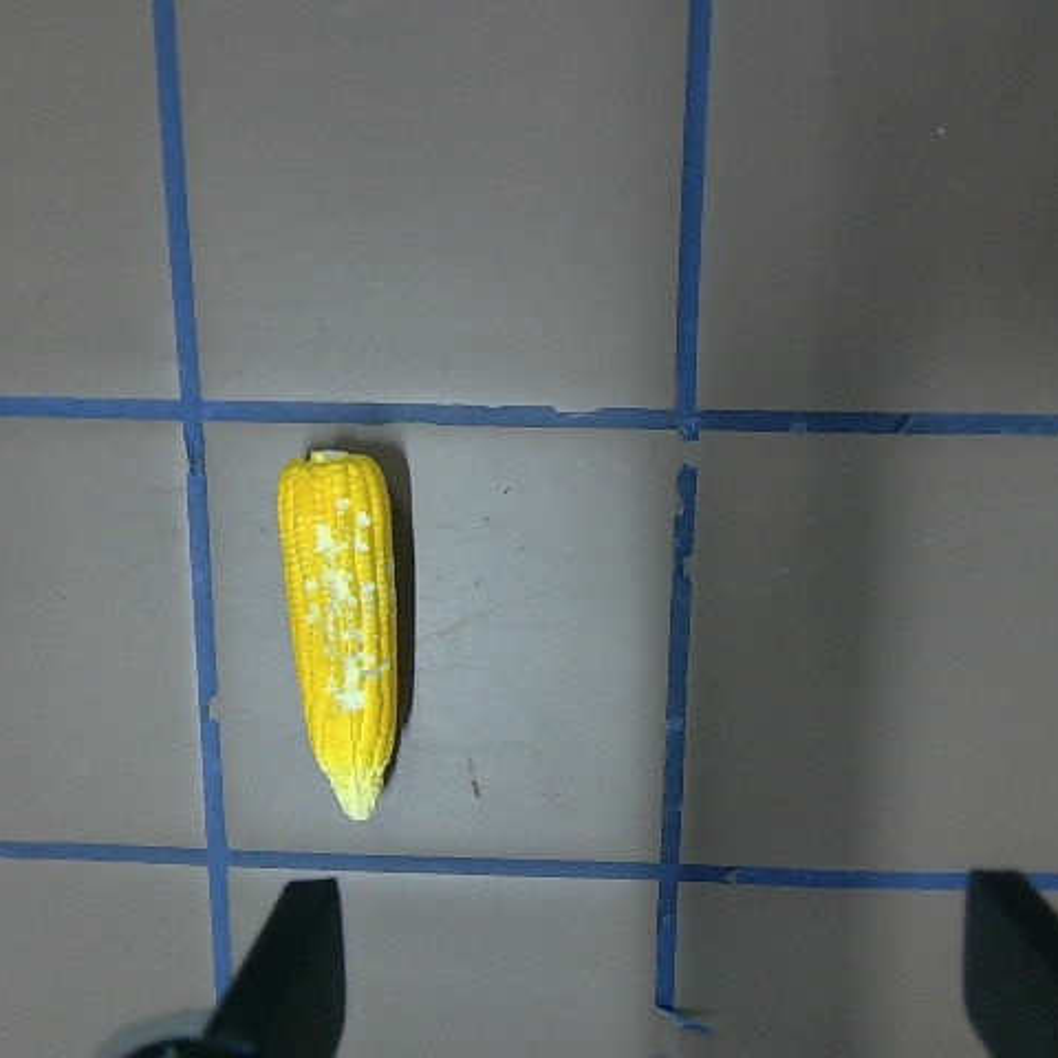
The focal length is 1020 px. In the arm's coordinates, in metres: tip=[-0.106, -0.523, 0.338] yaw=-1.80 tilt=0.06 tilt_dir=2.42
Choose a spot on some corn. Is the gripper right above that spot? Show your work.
Corn: at (342, 631)
Where the gripper would land: (615, 534)
Error right in the image ≈ -0.125 m
Error up in the image ≈ -0.034 m
Image right, in the arm's axes = (cos(yaw), sin(yaw)) = (cos(-1.80), sin(-1.80)) = (-0.227, -0.974)
Image up, in the arm's axes = (-sin(yaw), cos(yaw)) = (0.974, -0.227)
Move = error right × image right + error up × image up = -0.125 × (-0.227, -0.974) + (-0.034) × (0.974, -0.227) = (-0.005, 0.129) m
New position = tip + move = (-0.106, -0.523) + (-0.005, 0.129) = (-0.111, -0.394) m
Length of the move = √((-0.005)² + 0.129²) = 0.129 m
Lined up (within 0.02 m)? 0.129 ≥ 0.02, so no
